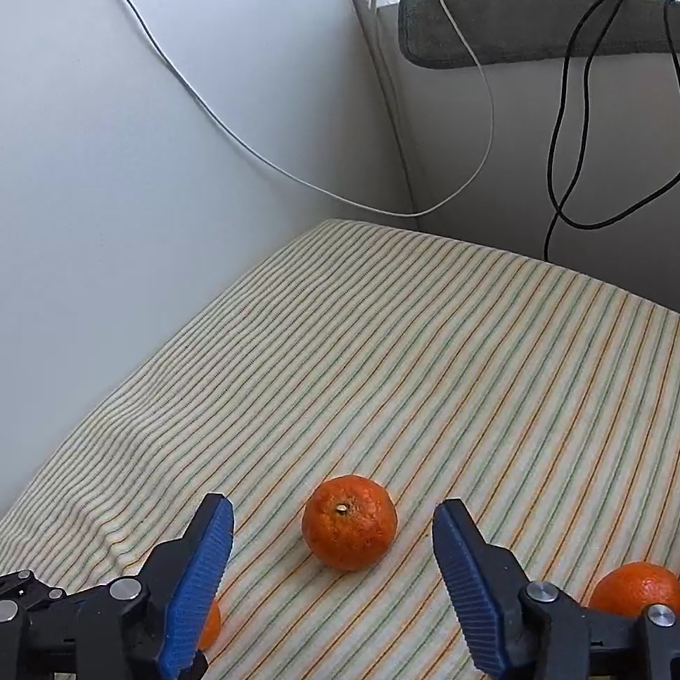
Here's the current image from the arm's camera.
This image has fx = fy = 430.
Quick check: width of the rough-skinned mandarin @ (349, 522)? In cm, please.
Approximately 3.8 cm.
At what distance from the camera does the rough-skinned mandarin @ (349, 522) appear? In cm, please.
Close to 16.0 cm.
